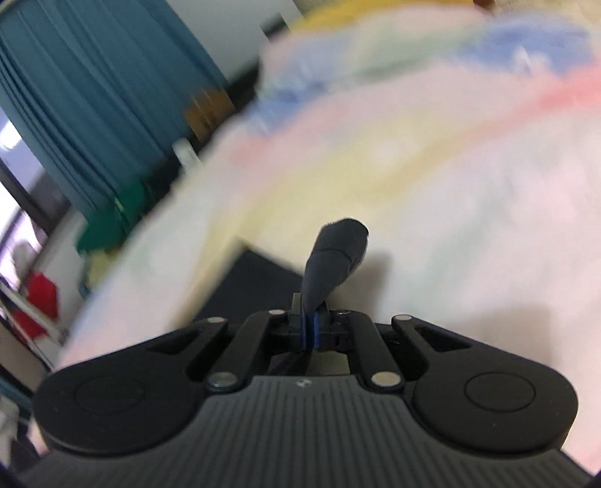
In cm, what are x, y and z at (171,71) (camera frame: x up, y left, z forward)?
(108.7, 88.0, 144.9)

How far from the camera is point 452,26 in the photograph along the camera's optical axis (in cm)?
33.5

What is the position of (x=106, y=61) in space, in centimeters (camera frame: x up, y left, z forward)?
(108.9, 123.4, 112.9)

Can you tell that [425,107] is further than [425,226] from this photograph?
Yes

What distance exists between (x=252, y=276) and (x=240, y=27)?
64.99 inches

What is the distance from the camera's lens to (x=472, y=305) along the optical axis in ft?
0.479

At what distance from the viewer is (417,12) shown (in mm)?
374

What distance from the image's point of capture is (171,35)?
1.377 m

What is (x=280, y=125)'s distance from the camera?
1.776 ft

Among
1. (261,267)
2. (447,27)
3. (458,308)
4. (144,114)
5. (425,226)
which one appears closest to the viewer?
(458,308)

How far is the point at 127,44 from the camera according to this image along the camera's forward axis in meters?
1.192

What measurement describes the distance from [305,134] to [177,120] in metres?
1.494

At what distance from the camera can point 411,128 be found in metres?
0.283

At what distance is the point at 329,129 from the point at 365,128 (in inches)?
2.87

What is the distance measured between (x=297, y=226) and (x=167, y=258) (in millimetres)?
258

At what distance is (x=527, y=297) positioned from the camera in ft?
0.411

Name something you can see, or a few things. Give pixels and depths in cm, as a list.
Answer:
- green garment [113, 222]: 123.5 cm

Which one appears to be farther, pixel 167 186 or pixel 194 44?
pixel 194 44
